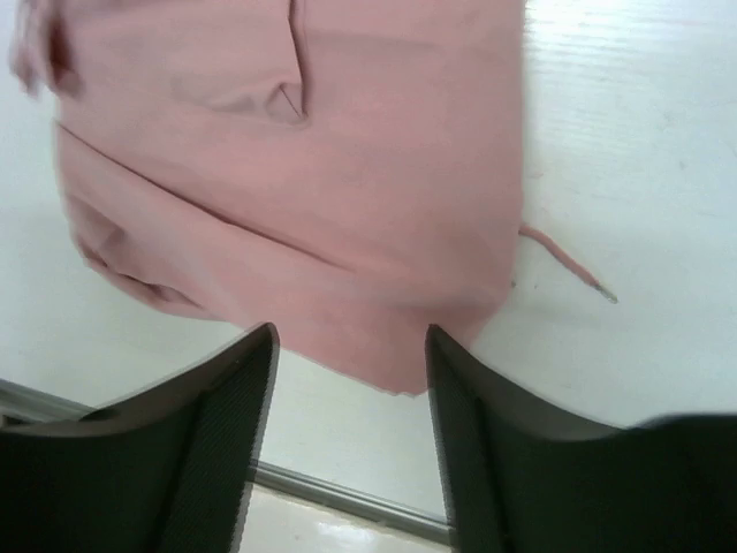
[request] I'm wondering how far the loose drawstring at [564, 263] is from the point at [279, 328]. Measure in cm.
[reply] 19.2 centimetres
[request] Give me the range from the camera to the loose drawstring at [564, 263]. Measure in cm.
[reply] 28.3 centimetres
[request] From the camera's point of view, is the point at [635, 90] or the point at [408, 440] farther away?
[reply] the point at [408, 440]
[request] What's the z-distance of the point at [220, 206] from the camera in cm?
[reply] 29.7 centimetres
